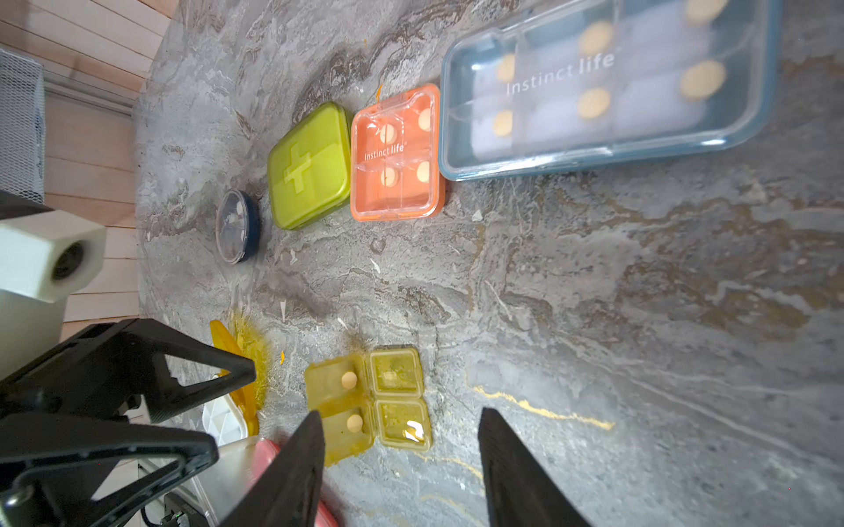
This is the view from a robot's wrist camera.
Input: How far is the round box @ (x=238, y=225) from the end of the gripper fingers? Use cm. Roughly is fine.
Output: 28
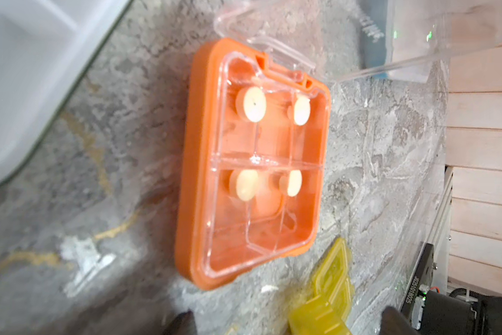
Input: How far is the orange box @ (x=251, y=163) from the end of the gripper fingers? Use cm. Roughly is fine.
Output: 5
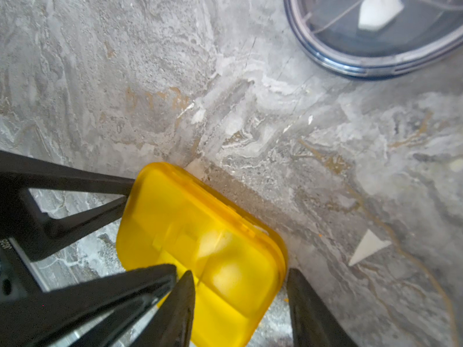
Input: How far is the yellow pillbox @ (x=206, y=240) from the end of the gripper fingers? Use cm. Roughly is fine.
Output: 3
